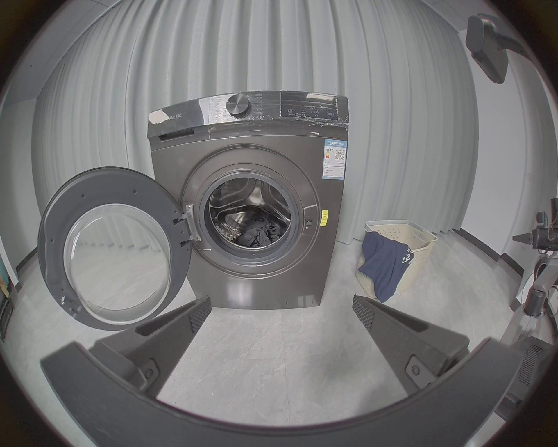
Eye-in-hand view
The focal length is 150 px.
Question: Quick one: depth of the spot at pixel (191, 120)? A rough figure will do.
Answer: about 321 mm

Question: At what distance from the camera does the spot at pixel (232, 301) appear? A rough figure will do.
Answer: about 626 mm

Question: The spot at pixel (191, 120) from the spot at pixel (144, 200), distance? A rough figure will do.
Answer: about 244 mm

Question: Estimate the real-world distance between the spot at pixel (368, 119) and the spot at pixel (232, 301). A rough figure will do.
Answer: about 1297 mm

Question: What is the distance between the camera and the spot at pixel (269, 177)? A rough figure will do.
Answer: about 414 mm

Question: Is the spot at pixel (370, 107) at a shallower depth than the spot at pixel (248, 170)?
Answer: no

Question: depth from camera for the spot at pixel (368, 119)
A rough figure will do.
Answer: about 759 mm

